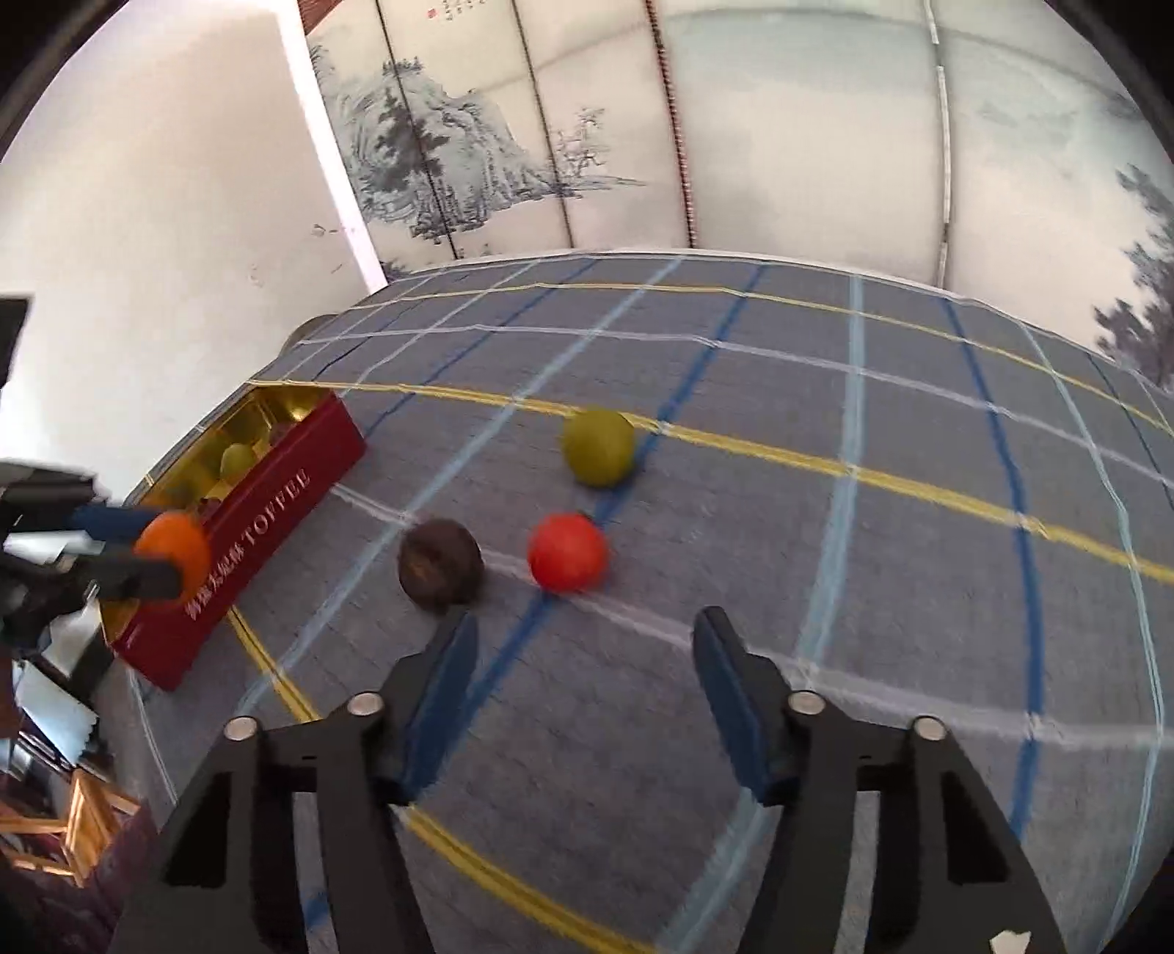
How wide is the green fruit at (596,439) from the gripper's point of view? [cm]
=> 3.4 centimetres or so.
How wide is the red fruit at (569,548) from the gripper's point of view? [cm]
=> 3.0 centimetres or so.
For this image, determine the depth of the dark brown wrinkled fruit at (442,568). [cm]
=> Maybe 17.3 centimetres.
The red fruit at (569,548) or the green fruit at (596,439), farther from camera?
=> The green fruit is further.
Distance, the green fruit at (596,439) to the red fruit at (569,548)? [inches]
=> My estimate is 2.3 inches.
